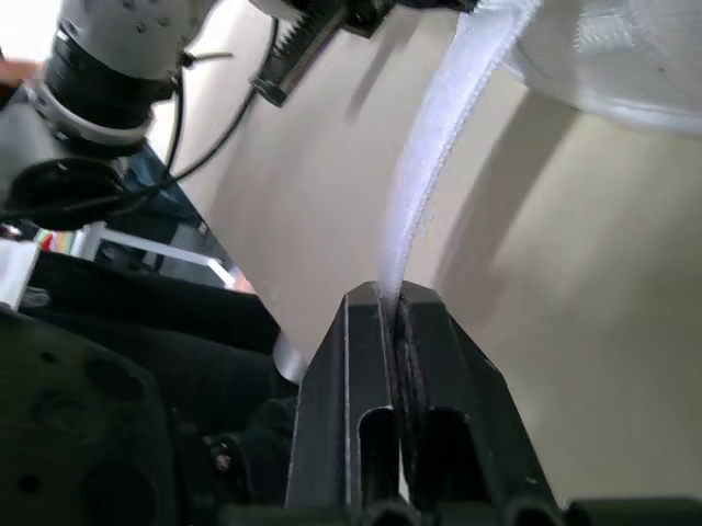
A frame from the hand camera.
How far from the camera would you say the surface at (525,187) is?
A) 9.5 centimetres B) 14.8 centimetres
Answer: B
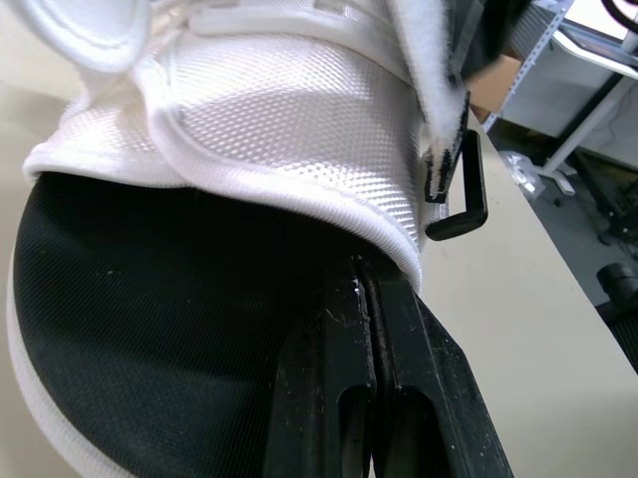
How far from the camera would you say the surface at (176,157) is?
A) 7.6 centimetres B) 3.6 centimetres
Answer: A
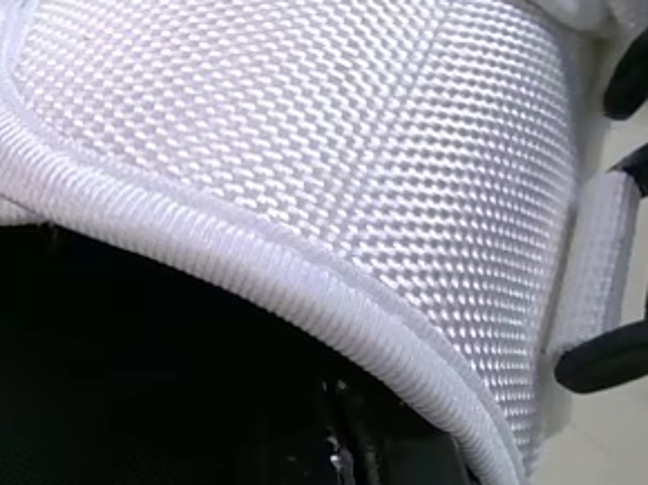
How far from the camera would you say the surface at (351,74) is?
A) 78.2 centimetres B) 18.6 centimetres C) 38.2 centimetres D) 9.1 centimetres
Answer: D
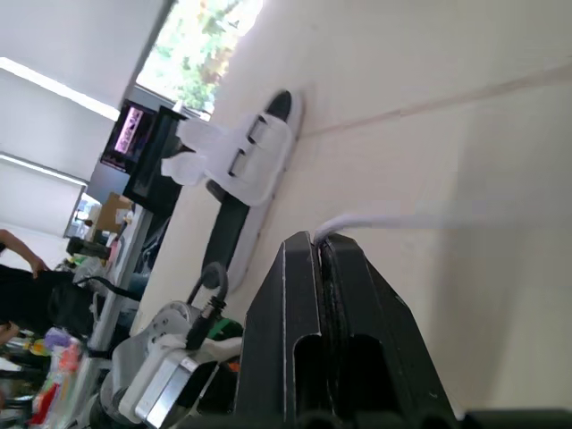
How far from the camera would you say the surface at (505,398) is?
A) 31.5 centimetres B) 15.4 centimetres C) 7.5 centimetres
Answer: B
